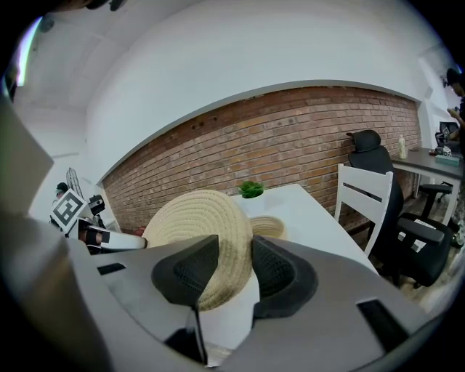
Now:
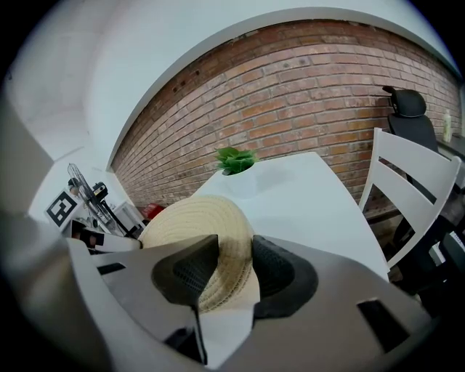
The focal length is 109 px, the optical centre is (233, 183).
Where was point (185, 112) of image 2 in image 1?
[200, 147]
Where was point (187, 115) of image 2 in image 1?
[201, 150]
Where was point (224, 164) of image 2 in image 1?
[243, 191]
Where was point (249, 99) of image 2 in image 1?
[252, 146]
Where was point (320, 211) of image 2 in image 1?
[305, 215]
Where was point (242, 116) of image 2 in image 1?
[246, 157]
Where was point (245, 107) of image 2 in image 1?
[249, 151]
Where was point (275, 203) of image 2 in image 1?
[278, 215]
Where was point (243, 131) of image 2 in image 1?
[246, 168]
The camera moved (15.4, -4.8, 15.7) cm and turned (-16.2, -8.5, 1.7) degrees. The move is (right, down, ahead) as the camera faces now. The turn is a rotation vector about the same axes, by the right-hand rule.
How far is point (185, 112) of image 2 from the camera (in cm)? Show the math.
Match in image 1: (200, 147)
Lens distortion: too large to triangulate
Depth ≈ 61.6 cm
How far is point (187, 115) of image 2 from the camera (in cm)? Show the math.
Match in image 1: (201, 150)
Lens distortion: too large to triangulate
Depth ≈ 62.8 cm
